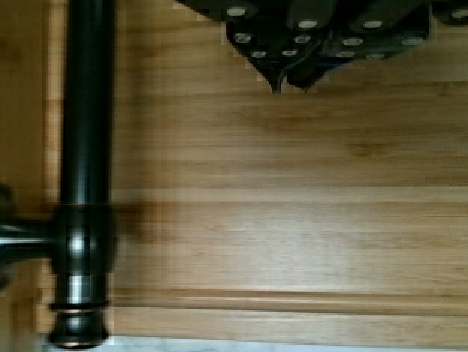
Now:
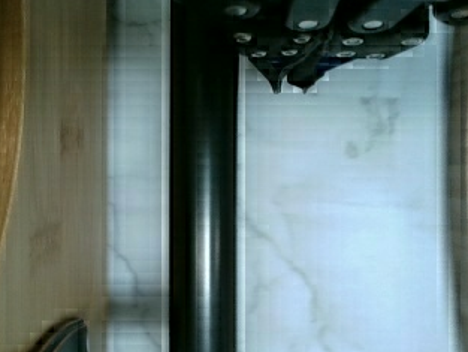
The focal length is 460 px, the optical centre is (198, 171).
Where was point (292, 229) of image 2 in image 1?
out of view
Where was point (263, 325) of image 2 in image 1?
out of view
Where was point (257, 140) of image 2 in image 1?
out of view
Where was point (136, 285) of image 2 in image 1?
out of view
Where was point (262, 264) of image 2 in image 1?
out of view
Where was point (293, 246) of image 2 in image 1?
out of view
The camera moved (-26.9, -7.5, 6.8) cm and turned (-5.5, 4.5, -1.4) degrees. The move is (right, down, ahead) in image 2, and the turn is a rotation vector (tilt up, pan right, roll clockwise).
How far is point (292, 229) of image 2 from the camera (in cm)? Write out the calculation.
Same point in image 1: out of view, so can't triangulate
Depth ≈ 20.0 cm
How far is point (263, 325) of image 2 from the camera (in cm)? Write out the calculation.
Same point in image 1: out of view, so can't triangulate
Depth ≈ 20.1 cm
